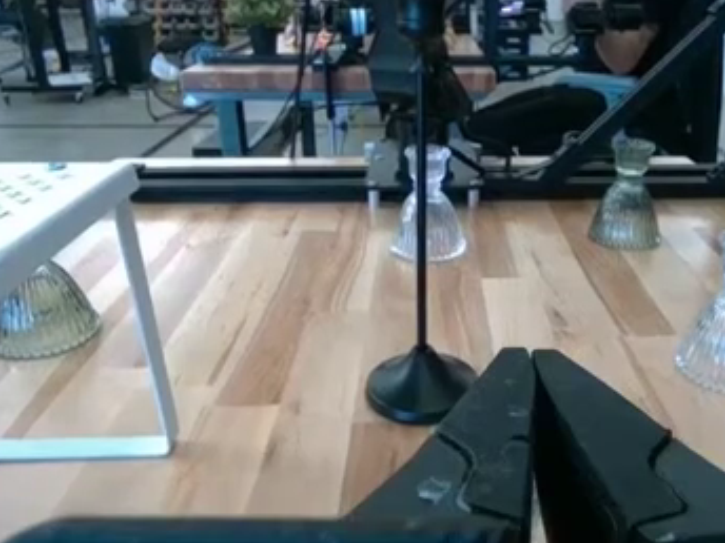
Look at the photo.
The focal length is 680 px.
Estimate the distance between the camera and pixel column 304, row 428.

16 inches

How far from the camera would you say pixel column 100, row 396 is?

18 inches

Guess how far pixel column 161, row 251 is from the lens.

26 inches

Tell me how far it is between pixel column 304, row 428 and pixel column 401, row 131.

17 inches

